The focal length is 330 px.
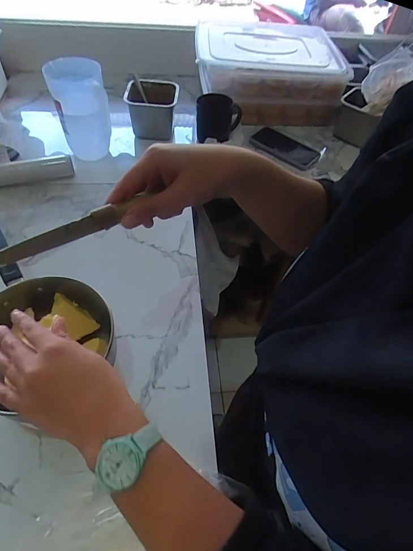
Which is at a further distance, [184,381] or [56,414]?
[184,381]

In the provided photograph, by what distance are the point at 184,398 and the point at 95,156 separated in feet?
1.724

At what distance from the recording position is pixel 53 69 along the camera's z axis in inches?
25.58

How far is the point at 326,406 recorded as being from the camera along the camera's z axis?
0.625 feet

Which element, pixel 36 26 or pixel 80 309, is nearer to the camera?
pixel 80 309

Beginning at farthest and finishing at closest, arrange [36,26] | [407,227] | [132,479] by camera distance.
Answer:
[36,26]
[132,479]
[407,227]

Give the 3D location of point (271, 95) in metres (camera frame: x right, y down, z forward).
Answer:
(0.151, -0.417, 0.769)

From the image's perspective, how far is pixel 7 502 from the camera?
1.214ft

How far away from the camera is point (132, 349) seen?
1.589ft

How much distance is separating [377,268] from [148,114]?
652 millimetres

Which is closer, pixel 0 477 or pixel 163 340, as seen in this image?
pixel 0 477

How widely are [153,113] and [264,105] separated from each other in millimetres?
266

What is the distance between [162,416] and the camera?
0.431 meters

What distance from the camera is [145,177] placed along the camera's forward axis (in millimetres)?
296

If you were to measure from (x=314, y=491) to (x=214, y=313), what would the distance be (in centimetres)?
82.0

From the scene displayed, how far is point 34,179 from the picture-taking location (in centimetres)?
66.3

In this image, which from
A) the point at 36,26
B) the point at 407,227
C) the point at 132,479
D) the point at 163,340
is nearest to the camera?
the point at 407,227

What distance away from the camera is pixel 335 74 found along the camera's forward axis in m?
0.752

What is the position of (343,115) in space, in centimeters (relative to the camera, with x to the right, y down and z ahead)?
(32.3, -37.9, 78.4)

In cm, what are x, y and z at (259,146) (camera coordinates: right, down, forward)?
(12.4, -30.1, 77.7)

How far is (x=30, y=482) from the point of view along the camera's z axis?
1.256 ft

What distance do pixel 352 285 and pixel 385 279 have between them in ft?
0.064

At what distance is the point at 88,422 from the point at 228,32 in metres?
0.858
